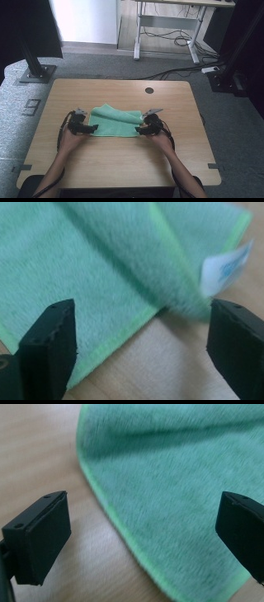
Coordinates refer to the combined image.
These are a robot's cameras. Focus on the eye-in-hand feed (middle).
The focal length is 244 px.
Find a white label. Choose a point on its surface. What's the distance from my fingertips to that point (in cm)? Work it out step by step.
Where the fingertips would meet: at (140, 316), depth: about 11.2 cm
White label: at (226, 269), depth: about 12.0 cm
Ahead = object depth - fingertip depth = 12.0 - 11.2 = 0.8 cm
Right of the fingertips: about 4.3 cm
Down from the fingertips: about -2.3 cm
Distance = sqrt(ahead^2 + right^2 + down^2) = sqrt(0.8^2 + 4.3^2 + (-2.3)^2) = 4.9 cm
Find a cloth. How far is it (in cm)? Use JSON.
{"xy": [69, 240], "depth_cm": 15.2}
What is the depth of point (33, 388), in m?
0.07
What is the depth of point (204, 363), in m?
0.12
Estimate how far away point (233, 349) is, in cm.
7.9
